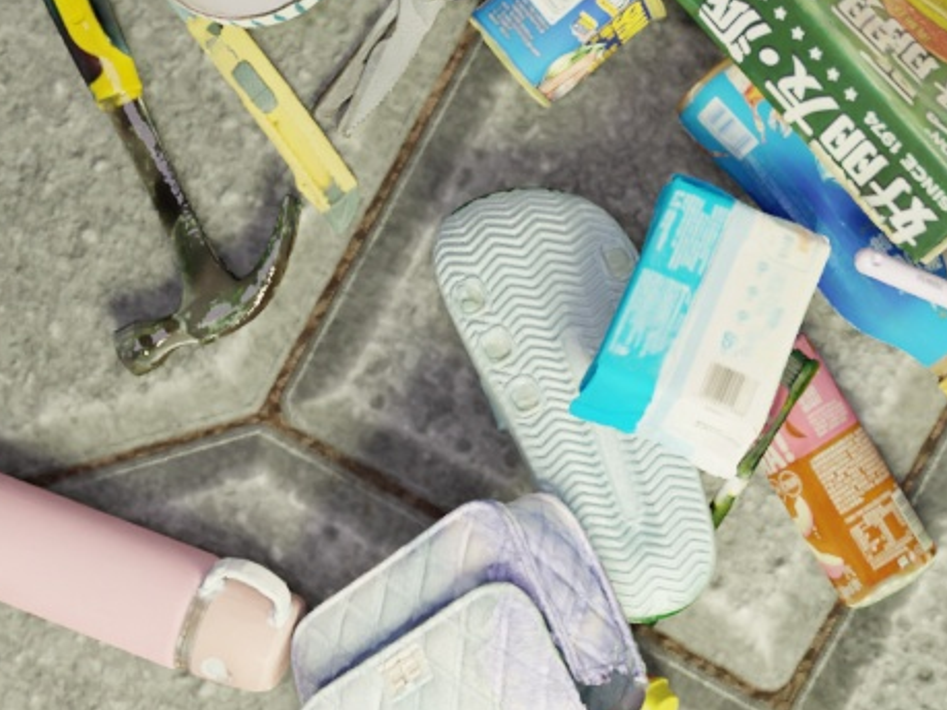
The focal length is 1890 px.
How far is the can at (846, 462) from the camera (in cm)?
100.3
